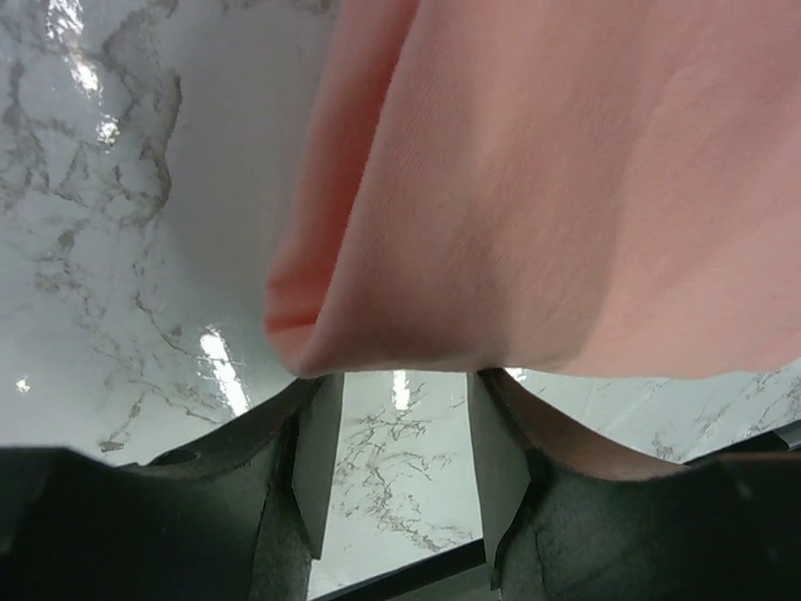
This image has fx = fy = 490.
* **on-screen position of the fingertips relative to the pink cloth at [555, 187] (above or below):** below
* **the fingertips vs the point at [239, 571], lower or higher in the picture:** higher
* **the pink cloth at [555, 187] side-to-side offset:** 1.3 in to the right
